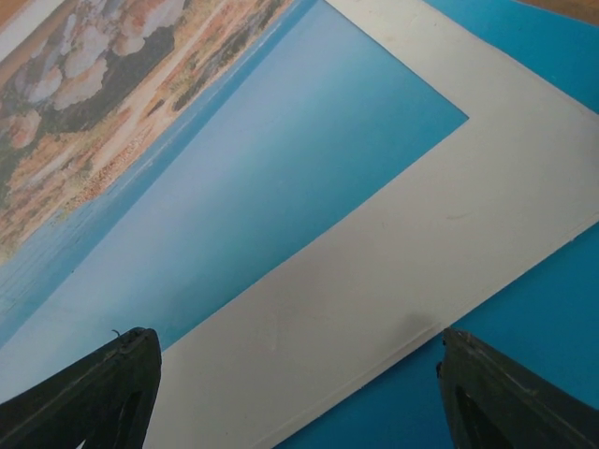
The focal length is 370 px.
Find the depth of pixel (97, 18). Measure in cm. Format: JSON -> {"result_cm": 26.2}
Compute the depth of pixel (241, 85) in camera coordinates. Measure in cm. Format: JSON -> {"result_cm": 17.9}
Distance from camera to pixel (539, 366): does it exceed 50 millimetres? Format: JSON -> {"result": true}
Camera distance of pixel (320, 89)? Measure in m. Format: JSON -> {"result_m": 0.158}
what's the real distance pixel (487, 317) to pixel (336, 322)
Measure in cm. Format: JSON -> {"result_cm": 4.6}
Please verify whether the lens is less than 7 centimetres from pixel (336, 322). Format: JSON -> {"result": false}
